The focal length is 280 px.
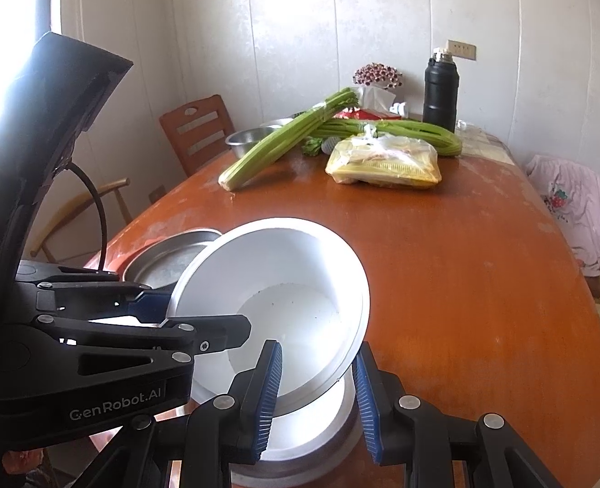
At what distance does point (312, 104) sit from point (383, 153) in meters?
0.852

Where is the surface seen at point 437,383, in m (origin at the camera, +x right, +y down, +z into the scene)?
(0.121, 0.121, 0.205)

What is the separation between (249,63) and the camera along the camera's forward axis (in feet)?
3.785

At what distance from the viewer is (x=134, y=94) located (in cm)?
104.5

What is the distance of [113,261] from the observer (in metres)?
0.416

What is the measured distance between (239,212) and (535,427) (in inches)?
20.04

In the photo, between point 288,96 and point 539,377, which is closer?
point 539,377

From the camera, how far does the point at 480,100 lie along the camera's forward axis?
2.963 ft

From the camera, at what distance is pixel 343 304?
14.5cm

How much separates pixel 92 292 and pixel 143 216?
48.5 cm

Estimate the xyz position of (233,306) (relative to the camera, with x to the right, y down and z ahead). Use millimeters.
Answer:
(-44, 41, 179)

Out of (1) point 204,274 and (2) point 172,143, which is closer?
(1) point 204,274

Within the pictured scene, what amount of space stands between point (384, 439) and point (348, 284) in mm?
79

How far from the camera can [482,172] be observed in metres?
0.558

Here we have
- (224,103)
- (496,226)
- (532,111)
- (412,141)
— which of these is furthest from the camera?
(224,103)

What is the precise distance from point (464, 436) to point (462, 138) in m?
0.972

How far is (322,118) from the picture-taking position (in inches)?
23.93

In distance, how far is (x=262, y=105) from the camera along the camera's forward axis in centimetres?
127.9

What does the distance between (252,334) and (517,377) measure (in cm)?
25.1

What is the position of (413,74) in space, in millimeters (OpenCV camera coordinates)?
(453, -730, 960)

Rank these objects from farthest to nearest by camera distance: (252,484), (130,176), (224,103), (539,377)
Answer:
1. (224,103)
2. (130,176)
3. (539,377)
4. (252,484)

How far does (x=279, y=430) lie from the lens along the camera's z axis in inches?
5.92

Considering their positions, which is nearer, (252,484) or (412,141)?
(252,484)
